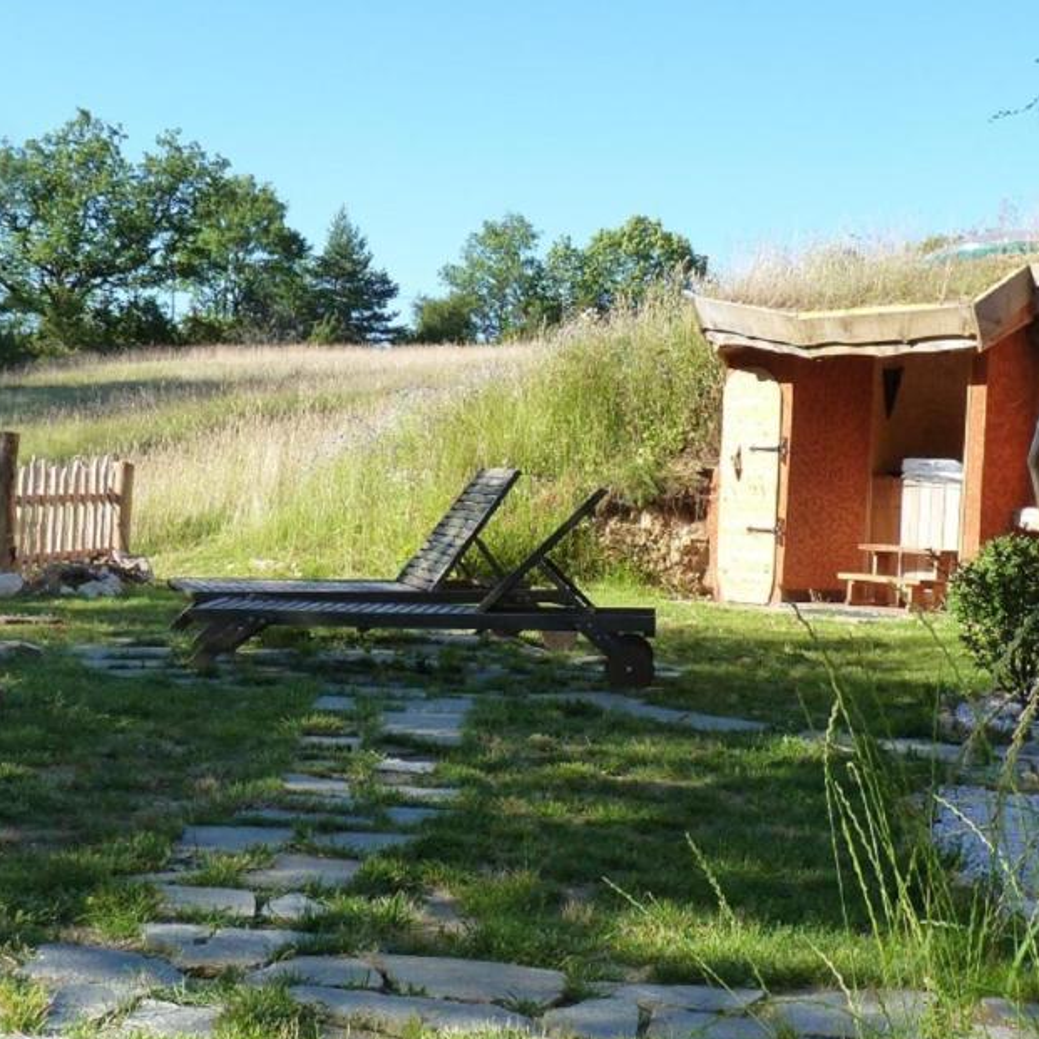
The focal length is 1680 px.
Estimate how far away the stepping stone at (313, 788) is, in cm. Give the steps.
Endpoints: (283, 786), (352, 796)
Actual size: about 24.9 cm
Size in the image = sqrt((352 - 283)^2 + (796 - 786)^2) = 70 px
Depth = focal length * actual size / size in the image = 1680 * 24.9 / 70 = 597.6 cm
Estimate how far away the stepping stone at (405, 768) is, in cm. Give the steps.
Endpoints: (376, 765), (436, 767)
Actual size: about 23.0 cm
Size in the image = sqrt((436 - 376)^2 + (767 - 765)^2) = 60 px
Depth = focal length * actual size / size in the image = 1680 * 23.0 / 60 = 644.0 cm
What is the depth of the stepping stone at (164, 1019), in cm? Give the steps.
Endpoints: (121, 1020), (213, 1030)
Actual size: about 18.6 cm
Size in the image = sqrt((213 - 121)^2 + (1030 - 1020)^2) = 93 px
Depth = focal length * actual size / size in the image = 1680 * 18.6 / 93 = 336.0 cm
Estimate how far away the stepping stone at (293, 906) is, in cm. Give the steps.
Endpoints: (261, 910), (325, 910)
Actual size: about 16.5 cm
Size in the image = 325 - 261 = 64 px
Depth = focal length * actual size / size in the image = 1680 * 16.5 / 64 = 433.1 cm
